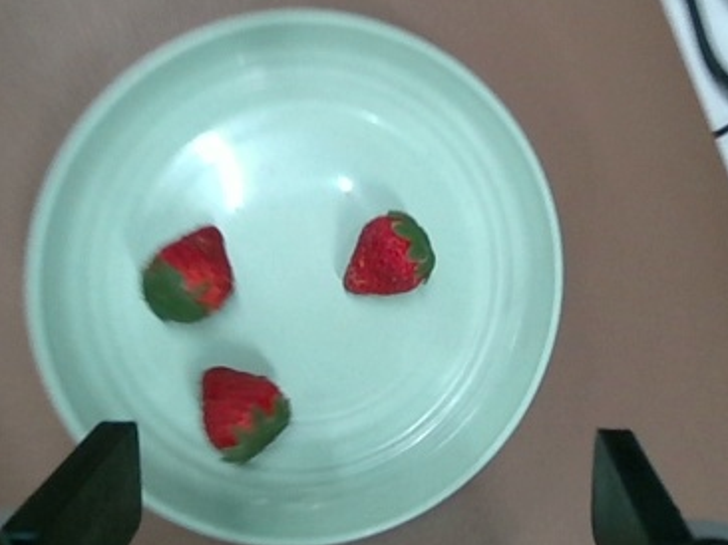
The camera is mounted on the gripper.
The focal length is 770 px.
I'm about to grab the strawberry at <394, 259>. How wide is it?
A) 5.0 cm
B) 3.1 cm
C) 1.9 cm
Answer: B) 3.1 cm
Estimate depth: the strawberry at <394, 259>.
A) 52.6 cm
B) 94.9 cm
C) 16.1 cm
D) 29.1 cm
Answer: D) 29.1 cm
